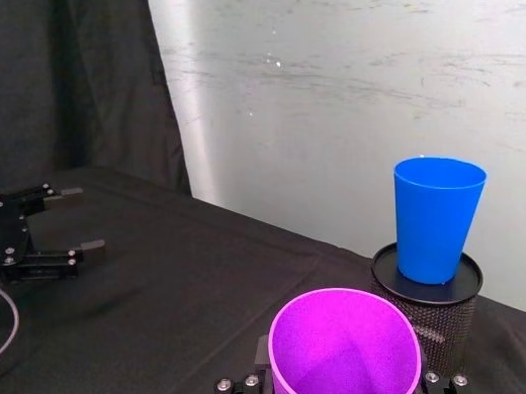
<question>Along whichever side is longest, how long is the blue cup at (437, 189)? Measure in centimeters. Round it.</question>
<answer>9 centimeters.</answer>
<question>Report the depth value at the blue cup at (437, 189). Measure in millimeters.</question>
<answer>253 millimeters.</answer>
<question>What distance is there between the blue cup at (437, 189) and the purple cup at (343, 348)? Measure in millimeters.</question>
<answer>131 millimeters.</answer>
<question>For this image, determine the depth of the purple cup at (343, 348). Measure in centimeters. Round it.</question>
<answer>17 centimeters.</answer>
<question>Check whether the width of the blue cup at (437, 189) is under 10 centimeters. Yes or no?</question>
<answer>Yes.</answer>
